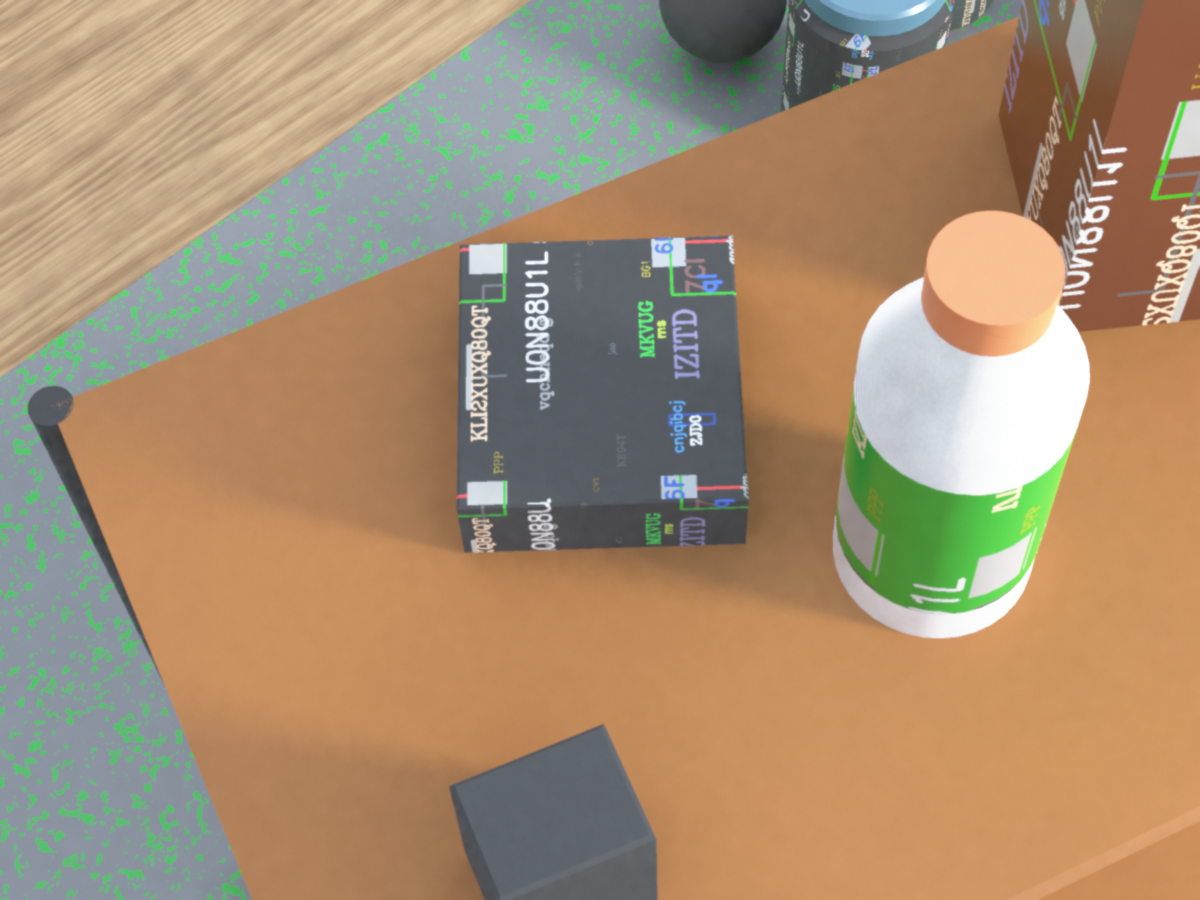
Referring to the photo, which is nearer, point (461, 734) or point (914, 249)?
point (461, 734)

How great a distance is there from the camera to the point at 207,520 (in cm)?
61.7

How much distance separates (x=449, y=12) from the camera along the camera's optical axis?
2.122m

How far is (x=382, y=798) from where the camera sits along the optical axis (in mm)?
576

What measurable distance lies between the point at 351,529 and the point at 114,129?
5.030ft

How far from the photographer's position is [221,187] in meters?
2.029

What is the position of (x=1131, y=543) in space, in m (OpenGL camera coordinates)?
(0.144, -0.025, -0.606)

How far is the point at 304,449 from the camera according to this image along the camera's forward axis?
627mm

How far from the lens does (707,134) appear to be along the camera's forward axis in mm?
1158

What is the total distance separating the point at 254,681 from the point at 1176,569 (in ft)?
0.816

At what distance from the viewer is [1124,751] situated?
577 mm

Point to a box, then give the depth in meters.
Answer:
(599, 395), 0.601 meters

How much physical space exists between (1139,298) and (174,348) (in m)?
0.599

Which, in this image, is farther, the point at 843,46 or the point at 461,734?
the point at 843,46

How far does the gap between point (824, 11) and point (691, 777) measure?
551 mm

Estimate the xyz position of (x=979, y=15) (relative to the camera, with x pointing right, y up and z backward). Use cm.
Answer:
(20.1, 23.0, -118.3)

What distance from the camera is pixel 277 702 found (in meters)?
0.590

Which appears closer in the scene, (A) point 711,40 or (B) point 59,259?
(A) point 711,40
